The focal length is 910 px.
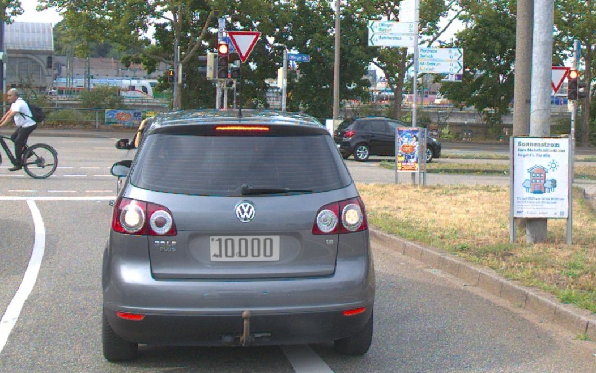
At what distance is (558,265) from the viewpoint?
28.3 feet

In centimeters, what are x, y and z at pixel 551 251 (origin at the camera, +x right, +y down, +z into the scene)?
(261, 64, 945)

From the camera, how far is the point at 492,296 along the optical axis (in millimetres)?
8095

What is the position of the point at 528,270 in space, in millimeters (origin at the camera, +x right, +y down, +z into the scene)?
(2093, 728, 8338)

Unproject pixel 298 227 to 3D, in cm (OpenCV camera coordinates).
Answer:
(0, 23, 541)

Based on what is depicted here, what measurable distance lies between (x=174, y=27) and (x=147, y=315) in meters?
41.0

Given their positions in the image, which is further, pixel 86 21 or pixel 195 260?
pixel 86 21

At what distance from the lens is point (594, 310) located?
6807mm

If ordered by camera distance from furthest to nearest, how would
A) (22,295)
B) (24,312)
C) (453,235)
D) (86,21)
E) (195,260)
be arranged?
(86,21) > (453,235) > (22,295) > (24,312) > (195,260)

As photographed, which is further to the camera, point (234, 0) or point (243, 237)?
point (234, 0)

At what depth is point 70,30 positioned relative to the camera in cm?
4351

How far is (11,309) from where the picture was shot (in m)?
7.31

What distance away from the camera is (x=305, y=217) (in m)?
5.39

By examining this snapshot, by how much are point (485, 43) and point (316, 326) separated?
4565 centimetres

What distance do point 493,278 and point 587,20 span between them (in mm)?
44419

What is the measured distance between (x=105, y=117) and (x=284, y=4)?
10414 mm

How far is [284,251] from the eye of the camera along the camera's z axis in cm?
543

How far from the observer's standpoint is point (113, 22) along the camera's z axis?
145ft

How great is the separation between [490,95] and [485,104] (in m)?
0.66

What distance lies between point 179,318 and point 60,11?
3945cm

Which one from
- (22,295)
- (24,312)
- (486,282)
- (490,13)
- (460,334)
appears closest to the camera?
(460,334)

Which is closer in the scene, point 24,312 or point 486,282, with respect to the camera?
point 24,312

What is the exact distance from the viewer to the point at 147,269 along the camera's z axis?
212 inches
